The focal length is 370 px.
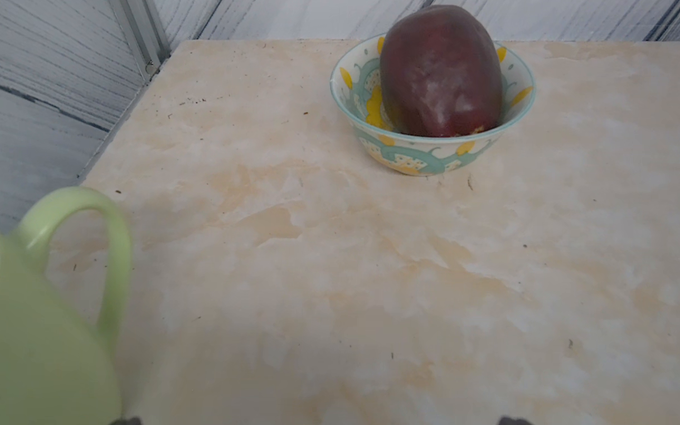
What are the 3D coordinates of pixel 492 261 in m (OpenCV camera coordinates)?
(0.082, 0.025, 0.214)

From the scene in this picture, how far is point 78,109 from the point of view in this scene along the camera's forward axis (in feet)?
1.03

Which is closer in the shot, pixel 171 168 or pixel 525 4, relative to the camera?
pixel 171 168

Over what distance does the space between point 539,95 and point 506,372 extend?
213 millimetres

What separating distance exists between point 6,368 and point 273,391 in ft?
0.35

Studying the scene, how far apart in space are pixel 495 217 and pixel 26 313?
226 millimetres

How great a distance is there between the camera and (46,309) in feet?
0.35

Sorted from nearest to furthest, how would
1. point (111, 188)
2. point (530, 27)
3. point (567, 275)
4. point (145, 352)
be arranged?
1. point (145, 352)
2. point (567, 275)
3. point (111, 188)
4. point (530, 27)

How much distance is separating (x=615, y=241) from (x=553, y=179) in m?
0.05

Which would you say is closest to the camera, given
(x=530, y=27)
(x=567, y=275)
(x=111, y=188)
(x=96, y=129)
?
(x=567, y=275)

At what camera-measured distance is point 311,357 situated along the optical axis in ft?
0.59

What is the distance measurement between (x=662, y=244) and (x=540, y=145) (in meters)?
0.09

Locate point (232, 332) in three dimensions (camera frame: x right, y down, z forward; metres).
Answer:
(-0.055, 0.057, 0.185)

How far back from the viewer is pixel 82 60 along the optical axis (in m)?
0.31

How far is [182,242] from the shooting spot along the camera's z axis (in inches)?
8.51

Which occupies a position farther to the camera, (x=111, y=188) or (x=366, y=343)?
(x=111, y=188)

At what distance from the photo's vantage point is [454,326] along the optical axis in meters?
0.19

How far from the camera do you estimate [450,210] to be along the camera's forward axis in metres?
0.23

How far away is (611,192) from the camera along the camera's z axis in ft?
0.81

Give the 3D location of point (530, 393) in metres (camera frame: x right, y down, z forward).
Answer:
(0.082, 0.074, 0.174)

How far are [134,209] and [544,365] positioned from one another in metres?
0.24

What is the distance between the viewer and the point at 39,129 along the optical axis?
281 millimetres

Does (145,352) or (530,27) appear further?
(530,27)
